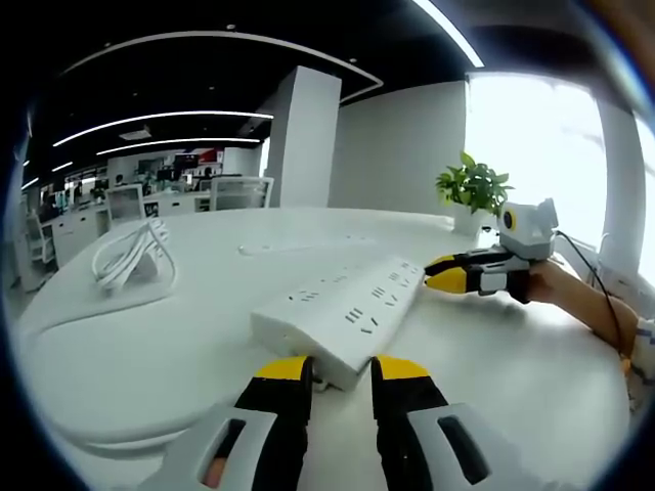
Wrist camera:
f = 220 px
The depth of the long white power strip at 348,307 is 0.5ft.
Subtracting the depth of the flat white panel at 297,246 from that of the potted green plant at 473,189 gives 1.1ft.
Of the spot at 379,191 and the spot at 406,399, the camera is farther from the spot at 379,191.
The z-distance from the camera to the spot at 377,202 is 9.4ft.
Between the spot at 287,116 and the spot at 225,368, the nearer to the camera turns out to be the spot at 225,368.
